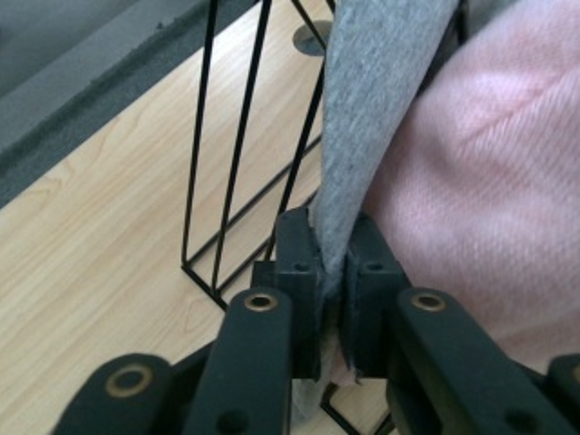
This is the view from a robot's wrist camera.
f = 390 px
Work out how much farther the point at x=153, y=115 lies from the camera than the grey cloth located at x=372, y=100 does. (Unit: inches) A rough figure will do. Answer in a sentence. Behind the grey cloth located at x=372, y=100, at a greater camera distance, sits the point at x=153, y=115, by 10 in.
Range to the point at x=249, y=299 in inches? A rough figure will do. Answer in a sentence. By my estimate, the point at x=249, y=299 is 3 in from the camera.
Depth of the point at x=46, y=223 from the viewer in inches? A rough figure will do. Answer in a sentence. Relative to the camera, the point at x=46, y=223 sits at a depth of 12 in.
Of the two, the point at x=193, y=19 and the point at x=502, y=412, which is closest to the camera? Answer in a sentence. From the camera's viewpoint, the closer of the point at x=193, y=19 and the point at x=502, y=412 is the point at x=502, y=412.
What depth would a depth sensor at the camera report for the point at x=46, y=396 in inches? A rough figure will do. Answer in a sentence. The point at x=46, y=396 sits 9 in from the camera.
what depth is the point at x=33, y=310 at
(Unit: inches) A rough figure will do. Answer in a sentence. The point at x=33, y=310 appears at a camera distance of 10 in.
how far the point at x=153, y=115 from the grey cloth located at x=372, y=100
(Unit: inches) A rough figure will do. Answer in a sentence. Taking depth into account, the point at x=153, y=115 and the grey cloth located at x=372, y=100 are 12 in apart.
